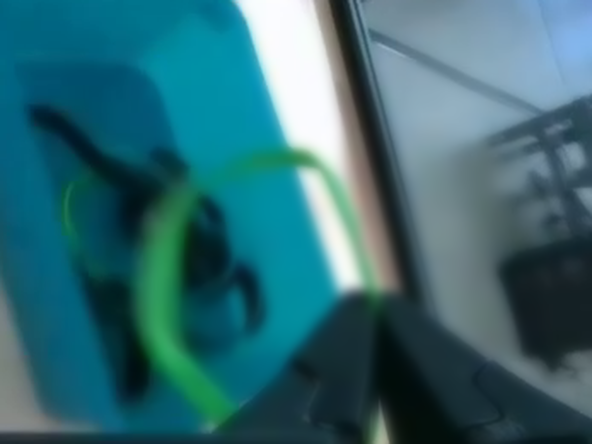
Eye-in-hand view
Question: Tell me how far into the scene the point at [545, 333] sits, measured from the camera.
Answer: about 8.2 feet

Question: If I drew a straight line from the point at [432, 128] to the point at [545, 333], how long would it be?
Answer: about 3.6 feet

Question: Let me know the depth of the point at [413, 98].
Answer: about 8.3 feet

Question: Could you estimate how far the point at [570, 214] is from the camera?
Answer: about 9.6 feet

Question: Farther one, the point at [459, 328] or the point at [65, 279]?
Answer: the point at [459, 328]

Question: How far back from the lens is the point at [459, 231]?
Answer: about 8.0 feet

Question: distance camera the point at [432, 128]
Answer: about 8.4 feet

